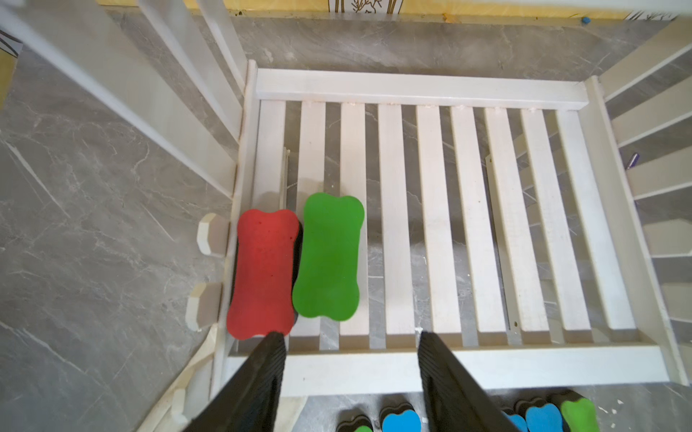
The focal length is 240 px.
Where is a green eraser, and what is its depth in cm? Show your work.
Pixel: (325, 288)
Edge pixels: (301, 253), (357, 260)
Span in the image = sqrt((357 - 301)^2 + (260 - 253)^2) = 56 px
Real span: about 3.4 cm
Distance from the camera = focal length * real span / span in the image = 240 * 3.4 / 56 = 14.6 cm
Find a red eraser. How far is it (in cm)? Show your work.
Pixel: (260, 311)
Edge pixels: (235, 273), (293, 276)
Span in the image = sqrt((293 - 235)^2 + (276 - 273)^2) = 58 px
Real span: about 3.3 cm
Distance from the camera = focal length * real span / span in the image = 240 * 3.3 / 58 = 13.7 cm
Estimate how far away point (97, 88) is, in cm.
6.9
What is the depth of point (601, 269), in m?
0.174
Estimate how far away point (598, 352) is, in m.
0.152
